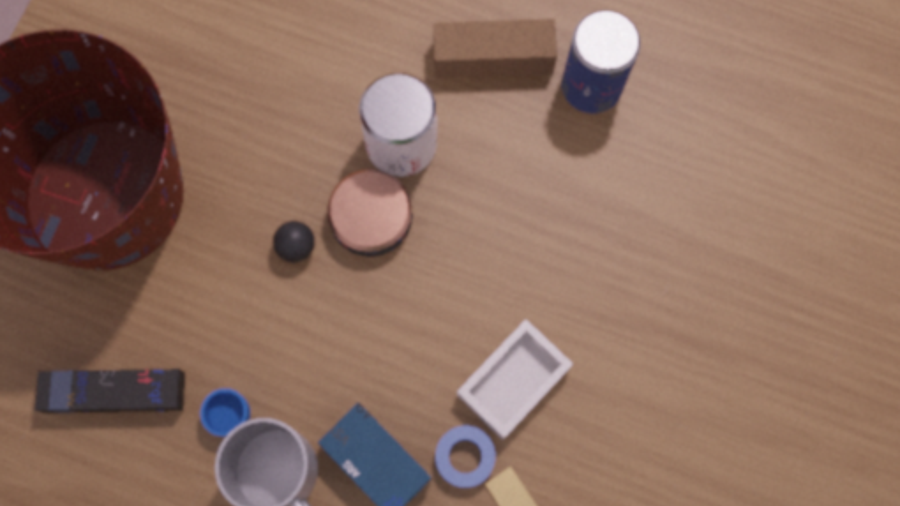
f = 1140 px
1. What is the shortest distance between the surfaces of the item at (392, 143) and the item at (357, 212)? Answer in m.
0.006 m.
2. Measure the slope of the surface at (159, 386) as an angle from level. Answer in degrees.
0 degrees.
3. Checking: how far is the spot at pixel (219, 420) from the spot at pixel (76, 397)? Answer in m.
0.136 m.
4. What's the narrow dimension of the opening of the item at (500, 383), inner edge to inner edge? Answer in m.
0.047 m.
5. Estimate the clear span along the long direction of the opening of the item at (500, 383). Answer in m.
0.082 m.
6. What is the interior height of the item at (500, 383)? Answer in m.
0.024 m.
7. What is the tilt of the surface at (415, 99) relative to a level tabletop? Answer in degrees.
0 degrees.
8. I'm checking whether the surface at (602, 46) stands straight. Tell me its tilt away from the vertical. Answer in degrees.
90 degrees.
